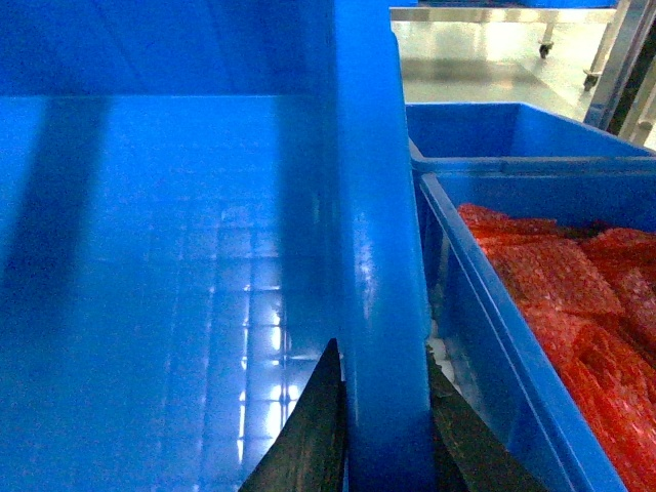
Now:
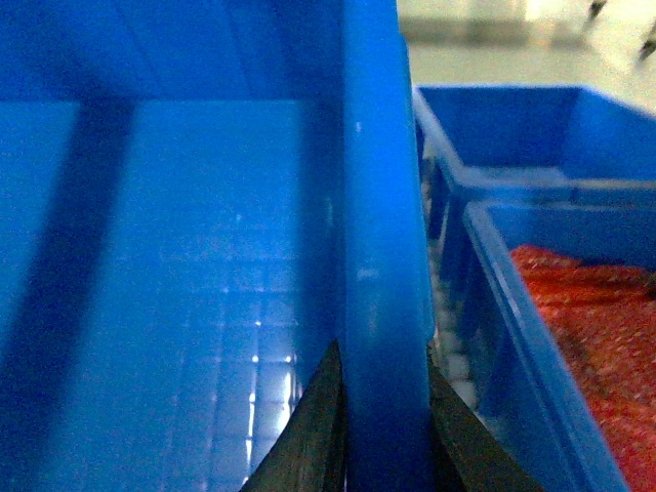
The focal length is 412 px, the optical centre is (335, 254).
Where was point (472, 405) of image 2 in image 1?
[433, 333]
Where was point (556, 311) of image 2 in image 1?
[490, 248]
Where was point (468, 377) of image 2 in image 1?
[431, 315]
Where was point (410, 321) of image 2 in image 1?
on the gripper
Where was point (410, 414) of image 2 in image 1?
on the gripper
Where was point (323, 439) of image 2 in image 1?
on the gripper
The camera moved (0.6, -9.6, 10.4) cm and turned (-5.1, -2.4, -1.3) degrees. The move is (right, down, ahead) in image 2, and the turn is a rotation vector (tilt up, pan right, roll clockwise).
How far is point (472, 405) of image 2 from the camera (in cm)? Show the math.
Match in image 1: (433, 333)
Lens distortion: small
Without the rotation = (433, 333) rotated by (5.1, 2.4, 1.3) degrees = (449, 299)
Parallax in y = 299 − 405 = -106 px
Pixels from centre = 299 − 254 = 45 px
Depth = (focal length × move down − pixels from centre × move ahead) / parallax = (412 × (-9.6) − 45 × 10.4) / (-106) = (-3955.2 − 468) / (-106) = -4423.2 / (-106) = 41.7 cm
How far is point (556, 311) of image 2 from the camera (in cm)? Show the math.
Match in image 1: (490, 248)
Lens distortion: small
Without the rotation = (490, 248) rotated by (5.1, 2.4, 1.3) degrees = (511, 215)
Parallax in y = 215 − 311 = -96 px
Pixels from centre = 215 − 254 = -39 px
Depth = (focal length × move down − pixels from centre × move ahead) / parallax = (412 × (-9.6) − (-39) × 10.4) / (-96) = (-3955.2 − (-405.6)) / (-96) = -3549.6 / (-96) = 37.0 cm
